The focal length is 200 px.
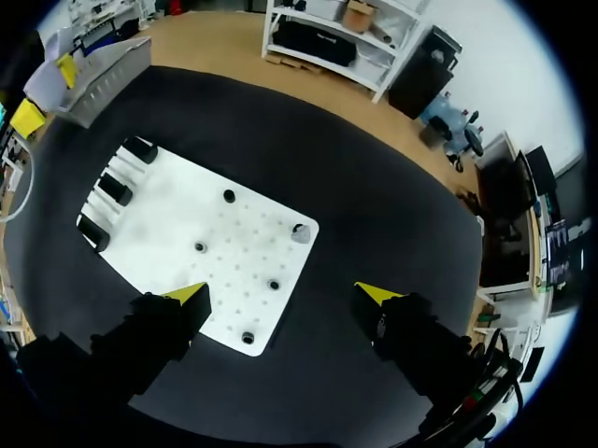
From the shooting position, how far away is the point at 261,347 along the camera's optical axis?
0.546 ft

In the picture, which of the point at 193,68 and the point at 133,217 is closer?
the point at 133,217

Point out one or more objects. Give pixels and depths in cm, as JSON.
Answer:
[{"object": "white board", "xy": [169, 225], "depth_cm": 18.5}, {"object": "pegs", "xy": [229, 196], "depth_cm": 19.8}]

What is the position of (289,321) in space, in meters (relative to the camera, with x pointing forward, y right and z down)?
(0.184, 0.002, 0.107)

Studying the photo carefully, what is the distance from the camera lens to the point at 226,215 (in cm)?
20.0

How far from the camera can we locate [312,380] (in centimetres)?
16.5

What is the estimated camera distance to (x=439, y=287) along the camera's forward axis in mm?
225

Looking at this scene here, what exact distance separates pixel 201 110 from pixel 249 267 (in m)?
0.235

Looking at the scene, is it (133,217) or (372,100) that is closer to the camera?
(133,217)

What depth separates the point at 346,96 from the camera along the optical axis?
141.5 cm

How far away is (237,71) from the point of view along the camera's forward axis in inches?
51.91

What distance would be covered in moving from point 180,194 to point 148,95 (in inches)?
9.60

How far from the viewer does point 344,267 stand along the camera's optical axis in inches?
8.28

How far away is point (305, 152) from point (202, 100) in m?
0.187

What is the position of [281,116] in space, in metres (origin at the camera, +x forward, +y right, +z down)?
(0.261, -0.009, -0.147)

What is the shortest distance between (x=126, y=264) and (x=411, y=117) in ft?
7.323

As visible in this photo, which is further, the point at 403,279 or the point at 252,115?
the point at 252,115

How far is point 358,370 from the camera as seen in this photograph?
0.175m
